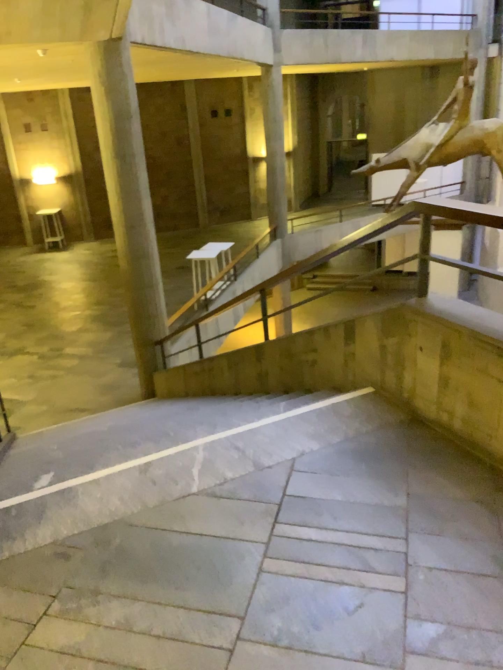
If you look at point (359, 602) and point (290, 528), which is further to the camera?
point (290, 528)

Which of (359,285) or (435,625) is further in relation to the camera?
(359,285)

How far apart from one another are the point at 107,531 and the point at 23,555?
29 centimetres

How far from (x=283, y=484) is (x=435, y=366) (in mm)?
823

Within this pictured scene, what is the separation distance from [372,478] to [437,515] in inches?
11.5

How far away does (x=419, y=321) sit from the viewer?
2447 millimetres

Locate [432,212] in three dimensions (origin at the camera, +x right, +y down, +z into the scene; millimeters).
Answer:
(767, -488, 2363)

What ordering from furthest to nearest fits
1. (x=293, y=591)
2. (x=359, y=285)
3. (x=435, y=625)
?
(x=359, y=285), (x=293, y=591), (x=435, y=625)

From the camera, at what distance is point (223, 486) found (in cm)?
221

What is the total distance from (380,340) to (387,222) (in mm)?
576

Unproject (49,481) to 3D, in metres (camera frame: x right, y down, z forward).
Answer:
(-0.84, 0.65, 2.36)

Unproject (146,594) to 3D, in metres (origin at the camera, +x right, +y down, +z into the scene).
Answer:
(-0.32, 0.83, 1.74)

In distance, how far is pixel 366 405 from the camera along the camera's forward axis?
271 cm

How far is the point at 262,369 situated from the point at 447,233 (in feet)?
6.66

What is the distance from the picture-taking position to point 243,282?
13.6 ft

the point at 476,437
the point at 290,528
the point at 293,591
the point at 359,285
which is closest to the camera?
the point at 293,591

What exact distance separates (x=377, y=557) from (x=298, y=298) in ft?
6.85

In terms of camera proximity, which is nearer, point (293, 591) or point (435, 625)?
point (435, 625)

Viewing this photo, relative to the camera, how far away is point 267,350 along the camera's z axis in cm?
409

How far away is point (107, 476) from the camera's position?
2311 mm

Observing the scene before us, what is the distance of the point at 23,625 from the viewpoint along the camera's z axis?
166 cm

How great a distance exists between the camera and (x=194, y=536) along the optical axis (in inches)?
77.1

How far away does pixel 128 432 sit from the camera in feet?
11.7
